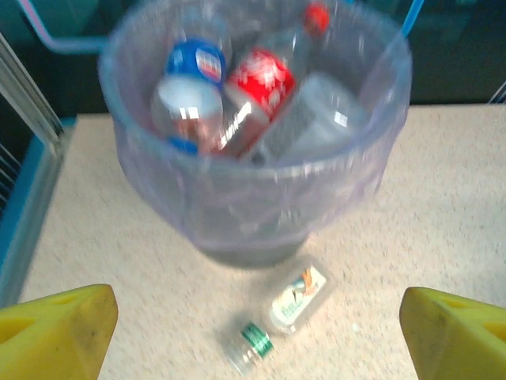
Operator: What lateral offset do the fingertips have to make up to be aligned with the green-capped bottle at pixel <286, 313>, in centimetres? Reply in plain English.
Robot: The lateral offset of the green-capped bottle at pixel <286, 313> from the gripper fingertips is 3.5 centimetres to the right.
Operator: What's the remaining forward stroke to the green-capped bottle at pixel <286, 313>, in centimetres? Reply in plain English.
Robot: The gripper's remaining advance to be level with the green-capped bottle at pixel <286, 313> is 19.2 centimetres.
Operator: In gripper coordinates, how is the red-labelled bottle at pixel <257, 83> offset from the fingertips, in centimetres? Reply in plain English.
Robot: The fingertips will meet the red-labelled bottle at pixel <257, 83> after a gripper-frame move of 0.2 centimetres to the left, 3.0 centimetres up and 23.8 centimetres forward.
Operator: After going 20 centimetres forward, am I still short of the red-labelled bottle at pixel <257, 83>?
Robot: yes
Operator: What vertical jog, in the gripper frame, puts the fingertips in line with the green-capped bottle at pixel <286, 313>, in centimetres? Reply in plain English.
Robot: The TCP, moving up or down in the gripper frame to center on the green-capped bottle at pixel <286, 313>, needs to go 22.3 centimetres down.
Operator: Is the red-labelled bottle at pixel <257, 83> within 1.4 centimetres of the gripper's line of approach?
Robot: no
